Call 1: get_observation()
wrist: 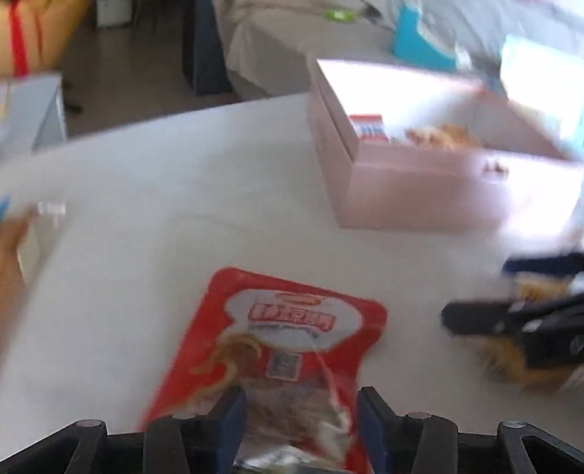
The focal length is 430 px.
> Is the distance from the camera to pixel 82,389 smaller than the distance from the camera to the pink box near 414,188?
yep
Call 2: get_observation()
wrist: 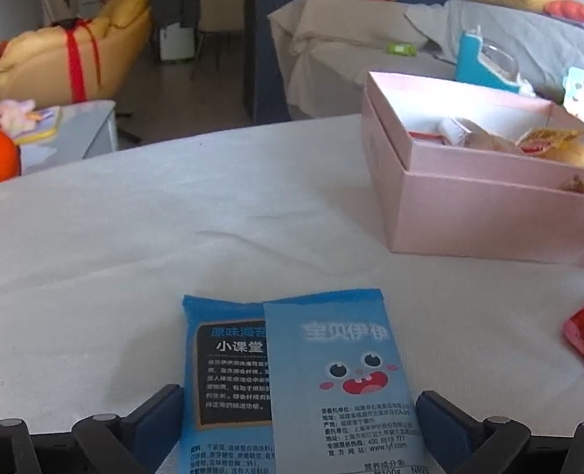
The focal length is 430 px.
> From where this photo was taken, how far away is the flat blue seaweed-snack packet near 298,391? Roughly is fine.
14 cm
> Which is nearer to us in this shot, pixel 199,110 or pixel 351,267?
pixel 351,267
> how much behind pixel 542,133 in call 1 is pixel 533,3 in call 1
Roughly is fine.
68 cm
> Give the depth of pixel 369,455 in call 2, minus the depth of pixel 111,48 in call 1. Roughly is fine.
-262 cm
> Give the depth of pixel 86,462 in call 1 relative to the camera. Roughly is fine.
7 cm
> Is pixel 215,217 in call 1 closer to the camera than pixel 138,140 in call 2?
yep
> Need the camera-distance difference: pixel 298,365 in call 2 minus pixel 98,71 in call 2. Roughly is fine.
-142 cm
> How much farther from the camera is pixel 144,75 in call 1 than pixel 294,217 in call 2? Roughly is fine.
196 cm
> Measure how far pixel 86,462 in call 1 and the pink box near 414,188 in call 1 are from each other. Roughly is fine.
27 cm
